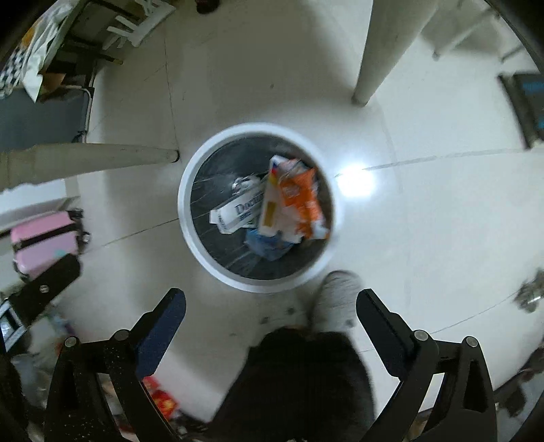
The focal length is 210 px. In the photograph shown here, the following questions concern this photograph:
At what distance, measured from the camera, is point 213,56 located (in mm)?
460

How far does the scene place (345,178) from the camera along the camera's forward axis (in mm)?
472

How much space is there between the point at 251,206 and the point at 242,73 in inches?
16.46

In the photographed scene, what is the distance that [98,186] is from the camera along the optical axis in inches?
27.61

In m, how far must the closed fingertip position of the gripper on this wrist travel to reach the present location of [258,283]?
0.201

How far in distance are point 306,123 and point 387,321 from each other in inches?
19.16

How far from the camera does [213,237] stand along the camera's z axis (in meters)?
0.363

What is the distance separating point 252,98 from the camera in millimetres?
473

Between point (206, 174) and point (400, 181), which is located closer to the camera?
point (206, 174)

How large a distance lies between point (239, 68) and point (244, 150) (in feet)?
1.188

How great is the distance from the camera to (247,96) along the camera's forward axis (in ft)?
1.554

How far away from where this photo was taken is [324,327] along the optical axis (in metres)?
0.499

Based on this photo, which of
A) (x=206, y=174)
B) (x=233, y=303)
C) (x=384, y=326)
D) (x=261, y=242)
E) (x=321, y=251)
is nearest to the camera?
(x=384, y=326)

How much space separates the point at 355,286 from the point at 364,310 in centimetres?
45.0

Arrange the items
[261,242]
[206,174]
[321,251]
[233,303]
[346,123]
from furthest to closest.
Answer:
[233,303] → [346,123] → [261,242] → [206,174] → [321,251]

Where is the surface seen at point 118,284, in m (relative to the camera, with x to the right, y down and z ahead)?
(-0.752, 0.266, 0.804)

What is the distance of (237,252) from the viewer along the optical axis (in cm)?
38.2

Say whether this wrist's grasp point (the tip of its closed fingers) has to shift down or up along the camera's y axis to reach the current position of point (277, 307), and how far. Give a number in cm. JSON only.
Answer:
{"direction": "down", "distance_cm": 16.9}

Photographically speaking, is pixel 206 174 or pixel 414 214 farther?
pixel 414 214

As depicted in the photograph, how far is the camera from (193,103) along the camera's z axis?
0.514 m

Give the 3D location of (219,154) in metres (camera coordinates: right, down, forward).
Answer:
(-0.078, -0.116, 0.296)

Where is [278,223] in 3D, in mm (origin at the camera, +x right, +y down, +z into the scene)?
(11, -11, 322)

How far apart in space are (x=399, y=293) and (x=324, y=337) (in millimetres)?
256

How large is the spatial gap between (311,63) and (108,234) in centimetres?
101.1

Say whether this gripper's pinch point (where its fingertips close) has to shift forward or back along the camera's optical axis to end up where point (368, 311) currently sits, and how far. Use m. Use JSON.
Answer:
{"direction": "back", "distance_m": 0.030}

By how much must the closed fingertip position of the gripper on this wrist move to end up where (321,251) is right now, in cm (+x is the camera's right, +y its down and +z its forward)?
(6.7, -0.9, 14.6)

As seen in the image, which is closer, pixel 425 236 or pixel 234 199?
pixel 234 199
